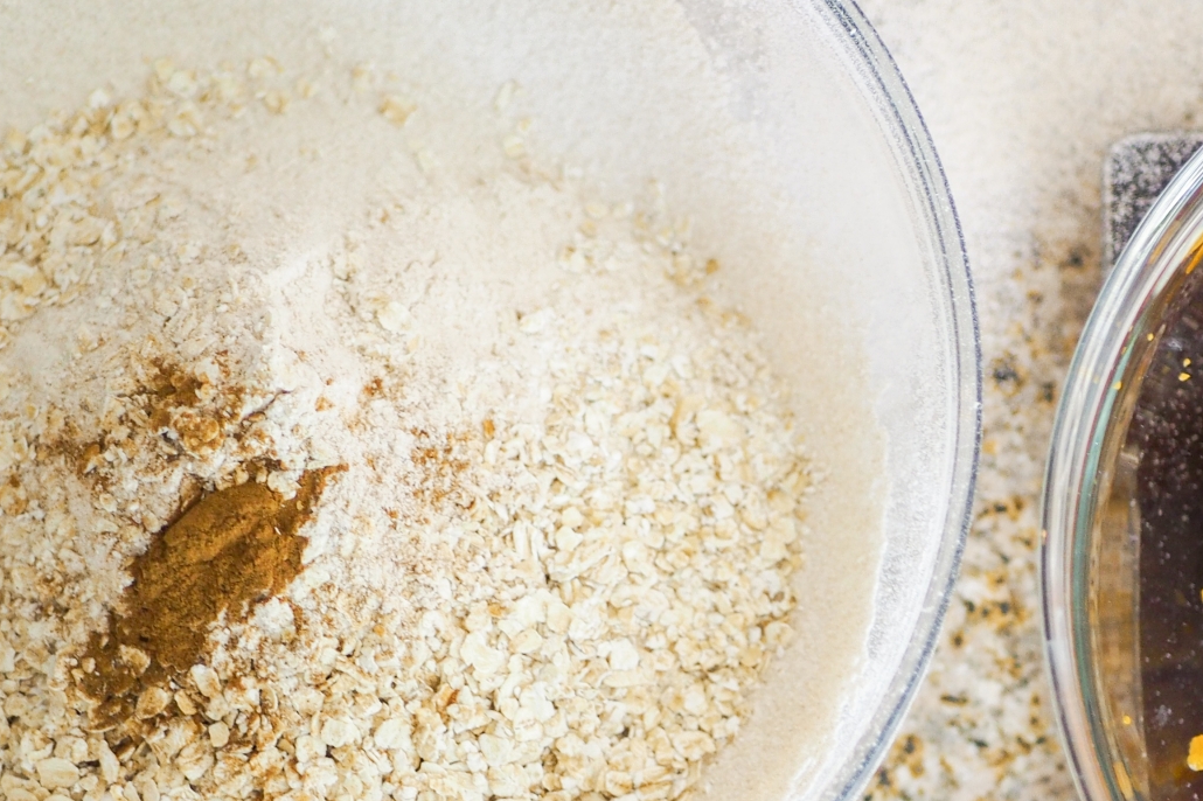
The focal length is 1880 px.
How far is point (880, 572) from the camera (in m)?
0.319
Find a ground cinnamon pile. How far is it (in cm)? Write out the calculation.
Position in the image: (197, 589)
Edges: (92, 698), (312, 467)
Size in pixels = sqrt((312 - 92)**2 + (698 - 467)**2) = 319 px
True size ~ 4.9 cm
Depth = focal length * true size / size in pixels = 1880 * 4.9 / 319 = 28.9 cm
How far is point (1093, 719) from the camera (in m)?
0.328
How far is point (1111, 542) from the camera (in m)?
0.339
